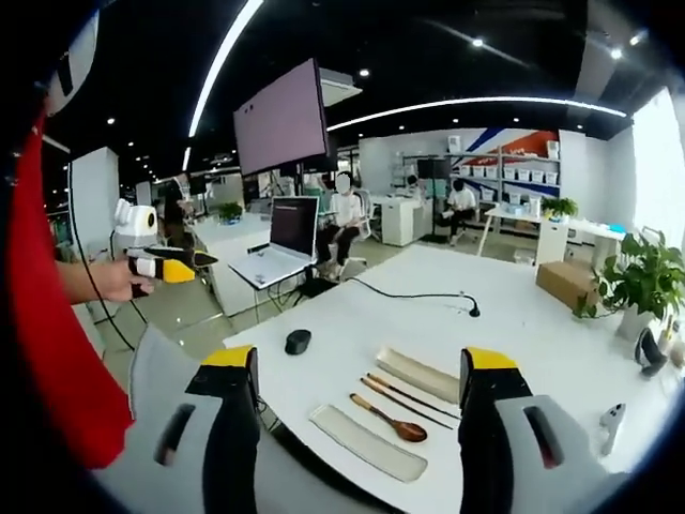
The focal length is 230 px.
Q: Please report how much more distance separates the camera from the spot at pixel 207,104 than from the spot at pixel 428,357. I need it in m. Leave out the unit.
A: 2.02
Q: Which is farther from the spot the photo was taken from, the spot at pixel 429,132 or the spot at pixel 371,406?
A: spot at pixel 429,132
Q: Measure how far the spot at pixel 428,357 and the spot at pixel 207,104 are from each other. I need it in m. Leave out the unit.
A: 4.21
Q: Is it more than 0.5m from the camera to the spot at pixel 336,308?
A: Yes.
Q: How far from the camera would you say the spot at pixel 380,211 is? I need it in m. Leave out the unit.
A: 4.40
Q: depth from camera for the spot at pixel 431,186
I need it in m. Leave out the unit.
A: 4.48
